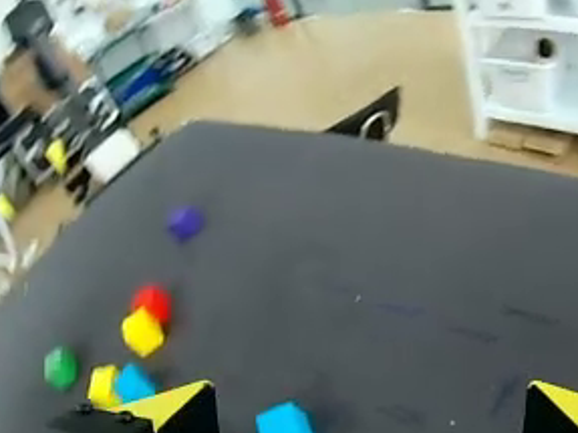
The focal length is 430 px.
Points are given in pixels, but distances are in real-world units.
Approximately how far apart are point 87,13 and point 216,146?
4.270 metres

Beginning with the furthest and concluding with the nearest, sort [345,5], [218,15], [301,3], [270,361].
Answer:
[218,15] → [301,3] → [345,5] → [270,361]

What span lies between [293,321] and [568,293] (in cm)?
24.4

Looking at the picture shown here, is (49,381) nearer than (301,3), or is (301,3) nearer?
(49,381)

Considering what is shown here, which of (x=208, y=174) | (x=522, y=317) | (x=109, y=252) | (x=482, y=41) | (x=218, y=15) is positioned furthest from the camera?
(x=218, y=15)

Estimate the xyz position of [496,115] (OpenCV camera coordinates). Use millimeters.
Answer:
(816, -421, 1537)

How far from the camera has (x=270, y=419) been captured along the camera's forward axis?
0.928 ft

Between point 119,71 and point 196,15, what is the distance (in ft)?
3.998

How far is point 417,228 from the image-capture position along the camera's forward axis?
0.407 metres

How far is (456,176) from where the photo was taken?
443 millimetres

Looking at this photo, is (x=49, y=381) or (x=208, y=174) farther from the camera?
(x=208, y=174)

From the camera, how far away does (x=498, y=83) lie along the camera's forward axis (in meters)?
1.455

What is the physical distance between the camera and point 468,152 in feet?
5.673

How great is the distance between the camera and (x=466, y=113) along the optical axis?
1.955 metres

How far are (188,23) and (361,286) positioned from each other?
5.114 m

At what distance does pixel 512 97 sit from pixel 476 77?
164 mm

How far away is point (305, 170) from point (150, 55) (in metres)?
4.464

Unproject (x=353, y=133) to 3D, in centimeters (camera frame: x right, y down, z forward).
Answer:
(15.4, -20.4, 102.8)

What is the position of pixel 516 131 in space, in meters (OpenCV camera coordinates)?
(0.952, -0.378, 1.608)

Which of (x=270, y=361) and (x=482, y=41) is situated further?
(x=482, y=41)

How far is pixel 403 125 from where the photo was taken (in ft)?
6.770

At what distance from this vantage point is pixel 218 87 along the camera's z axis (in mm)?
3611

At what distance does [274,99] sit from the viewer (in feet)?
9.542
